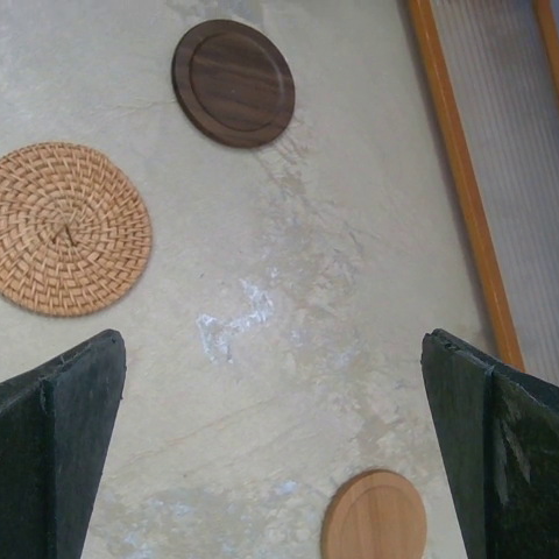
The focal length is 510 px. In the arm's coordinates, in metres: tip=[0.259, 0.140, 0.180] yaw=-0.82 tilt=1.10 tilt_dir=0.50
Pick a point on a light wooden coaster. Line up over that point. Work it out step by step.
Light wooden coaster: pixel (373, 517)
Where the gripper would land: (148, 352)
Gap right in the picture ≈ 0.165 m
Gap up in the picture ≈ -0.117 m
Picture right, in the arm's axes = (cos(yaw), sin(yaw)) = (cos(-0.82), sin(-0.82)) = (0.682, -0.731)
Picture up, in the arm's axes = (-sin(yaw), cos(yaw)) = (0.731, 0.682)
Move = gap right * picture right + gap up * picture up = 0.165 * (0.682, -0.731) + (-0.117) * (0.731, 0.682) = (0.027, -0.200) m
Target = tip + move = (0.259, 0.140) + (0.027, -0.200) = (0.286, -0.060) m
Distance to move = sqrt(0.027^2 + (-0.200)^2) = 0.202 m
Lined up before the move (within 0.02 m)? 0.202 >= 0.02, so no
